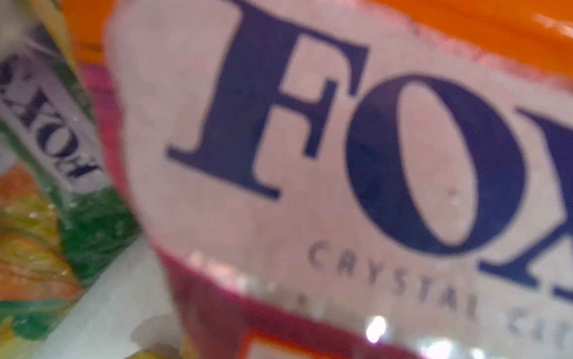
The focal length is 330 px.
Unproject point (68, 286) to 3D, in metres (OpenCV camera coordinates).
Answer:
(-0.049, 0.023, 0.087)

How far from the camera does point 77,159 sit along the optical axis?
2.75 inches

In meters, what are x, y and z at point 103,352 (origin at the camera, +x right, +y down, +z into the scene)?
(-0.055, 0.049, 0.116)

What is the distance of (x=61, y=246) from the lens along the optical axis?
80 millimetres

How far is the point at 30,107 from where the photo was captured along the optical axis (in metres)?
0.066

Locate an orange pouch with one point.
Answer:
(402, 154)

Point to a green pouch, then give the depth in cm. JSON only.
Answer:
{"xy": [16, 175], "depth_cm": 7.0}

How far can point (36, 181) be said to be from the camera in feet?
0.233

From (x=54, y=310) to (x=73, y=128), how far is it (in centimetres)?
4.7

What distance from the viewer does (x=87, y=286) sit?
9.2cm

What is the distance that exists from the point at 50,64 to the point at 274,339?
0.058 meters

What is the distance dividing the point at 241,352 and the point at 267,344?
0.040 ft

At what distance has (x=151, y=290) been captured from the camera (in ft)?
0.352

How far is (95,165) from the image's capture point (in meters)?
0.071

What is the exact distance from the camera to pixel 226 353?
84 mm
